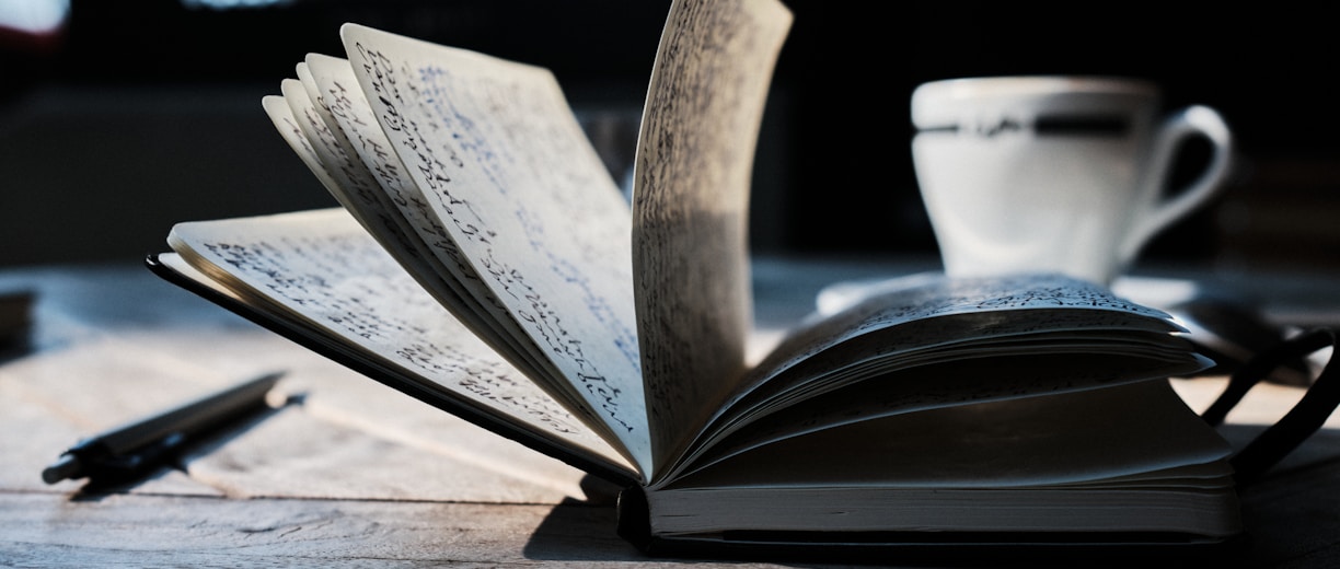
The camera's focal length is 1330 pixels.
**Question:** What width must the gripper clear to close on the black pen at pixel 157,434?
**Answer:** The black pen at pixel 157,434: about 1.1cm.

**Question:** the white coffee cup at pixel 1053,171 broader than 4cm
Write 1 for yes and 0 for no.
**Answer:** 1

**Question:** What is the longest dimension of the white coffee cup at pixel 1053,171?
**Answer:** About 11.9cm.

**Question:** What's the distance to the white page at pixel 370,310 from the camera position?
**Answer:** 31.0cm.

